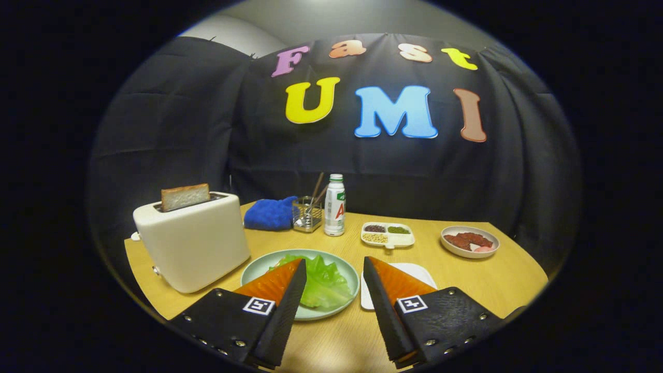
Operator: Taking depth into account, what's the distance between the white tray near (422, 272) and point (291, 115)?
Robot: Roughly 36.5 in in a straight line.
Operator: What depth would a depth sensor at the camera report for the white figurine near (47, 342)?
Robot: I don't see a white figurine.
Operator: I'd like the distance from the camera to point (370, 209).
Robot: Close to 28.9 in.
Operator: Figure out the depth difference between the leafy greens near (326, 282) and the closer point (390, 310)
Robot: Just about 7.2 in.
